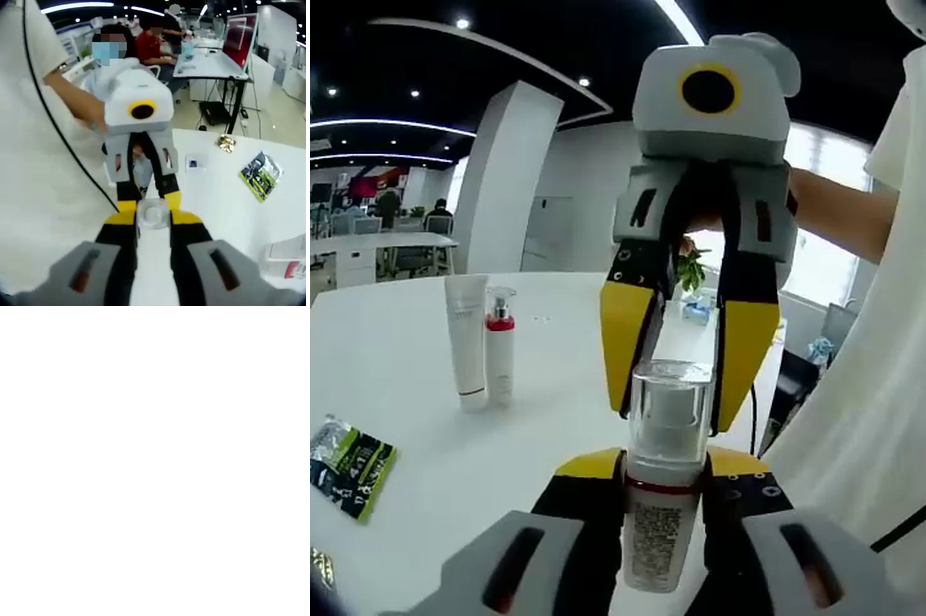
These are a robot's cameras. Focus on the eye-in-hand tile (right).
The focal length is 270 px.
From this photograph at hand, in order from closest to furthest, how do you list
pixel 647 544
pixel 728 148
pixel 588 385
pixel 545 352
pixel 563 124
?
pixel 647 544 < pixel 728 148 < pixel 588 385 < pixel 545 352 < pixel 563 124

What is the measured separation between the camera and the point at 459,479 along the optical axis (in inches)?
8.35

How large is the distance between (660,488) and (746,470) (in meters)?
0.031

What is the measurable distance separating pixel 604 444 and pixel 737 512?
305 mm

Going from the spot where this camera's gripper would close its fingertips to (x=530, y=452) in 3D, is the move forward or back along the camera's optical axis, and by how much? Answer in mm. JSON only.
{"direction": "forward", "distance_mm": 163}

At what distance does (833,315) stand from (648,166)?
1932mm

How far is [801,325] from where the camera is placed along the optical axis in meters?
1.935

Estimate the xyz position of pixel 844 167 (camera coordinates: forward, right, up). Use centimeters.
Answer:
(162.8, 205.5, 141.2)

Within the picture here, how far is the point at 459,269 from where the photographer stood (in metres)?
2.536

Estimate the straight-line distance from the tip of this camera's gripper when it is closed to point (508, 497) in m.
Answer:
0.210

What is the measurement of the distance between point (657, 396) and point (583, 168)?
3.623 m

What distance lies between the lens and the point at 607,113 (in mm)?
2850

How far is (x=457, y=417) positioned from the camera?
0.301 m

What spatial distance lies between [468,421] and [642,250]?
13.28 inches

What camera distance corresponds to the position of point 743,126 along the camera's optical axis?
94mm

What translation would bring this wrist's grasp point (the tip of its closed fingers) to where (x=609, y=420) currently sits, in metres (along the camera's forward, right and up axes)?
(0.257, -0.031, -0.107)

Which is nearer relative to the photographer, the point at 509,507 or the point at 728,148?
the point at 728,148

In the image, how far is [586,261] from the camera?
10.530 ft

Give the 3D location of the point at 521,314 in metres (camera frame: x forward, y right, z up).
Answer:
(0.730, -0.273, -0.013)

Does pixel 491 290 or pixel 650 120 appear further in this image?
pixel 491 290

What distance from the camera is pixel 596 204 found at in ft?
10.120

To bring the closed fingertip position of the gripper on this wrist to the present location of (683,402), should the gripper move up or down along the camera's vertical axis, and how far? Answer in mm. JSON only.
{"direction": "up", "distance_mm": 29}

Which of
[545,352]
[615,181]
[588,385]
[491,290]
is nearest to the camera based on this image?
[491,290]

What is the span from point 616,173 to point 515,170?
1.158 m

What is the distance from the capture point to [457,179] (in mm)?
4389

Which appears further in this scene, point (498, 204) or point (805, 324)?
point (498, 204)

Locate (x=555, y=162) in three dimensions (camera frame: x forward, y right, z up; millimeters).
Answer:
(3405, -946, 2064)
